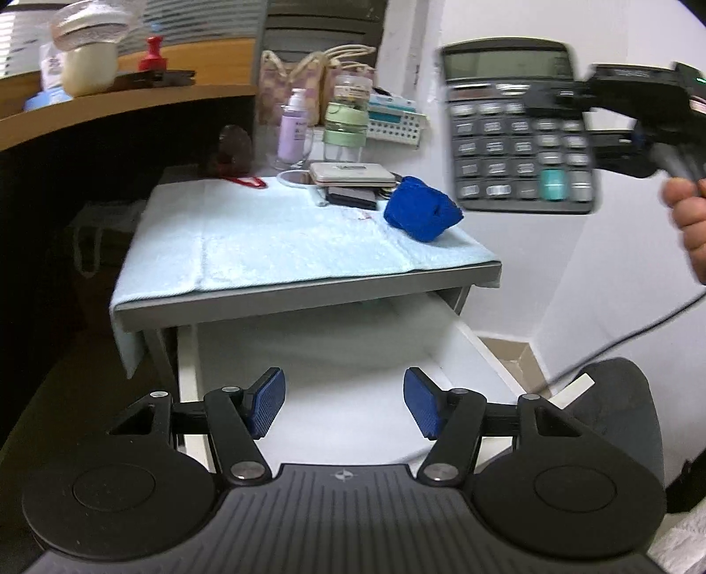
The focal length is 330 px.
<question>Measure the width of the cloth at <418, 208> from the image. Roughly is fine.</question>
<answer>74 mm</answer>
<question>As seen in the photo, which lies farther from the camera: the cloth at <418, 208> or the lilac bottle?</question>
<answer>the lilac bottle</answer>
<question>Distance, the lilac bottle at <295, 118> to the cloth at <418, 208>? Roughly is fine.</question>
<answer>316 mm</answer>
